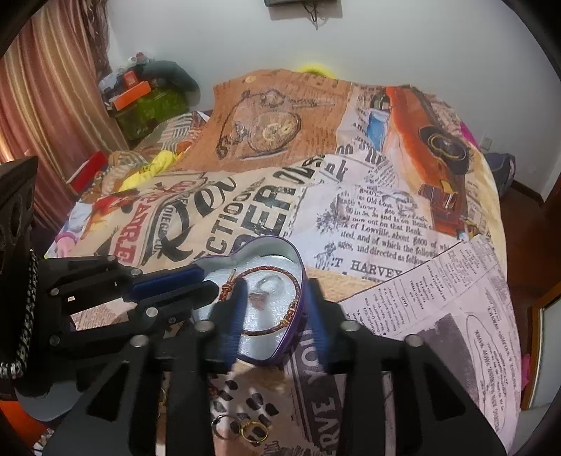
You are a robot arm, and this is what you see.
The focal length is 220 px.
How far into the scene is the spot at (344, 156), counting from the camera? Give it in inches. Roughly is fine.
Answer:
It's about 13 inches away.
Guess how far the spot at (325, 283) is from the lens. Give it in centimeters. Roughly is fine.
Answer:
Somewhere near 17 centimeters.
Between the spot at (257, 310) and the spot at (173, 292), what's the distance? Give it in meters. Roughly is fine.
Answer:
Estimated: 0.06 meters.
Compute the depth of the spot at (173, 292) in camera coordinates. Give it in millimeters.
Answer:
Close to 114 millimeters.
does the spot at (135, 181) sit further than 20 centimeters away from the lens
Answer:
Yes
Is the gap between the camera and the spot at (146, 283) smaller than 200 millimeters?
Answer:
Yes
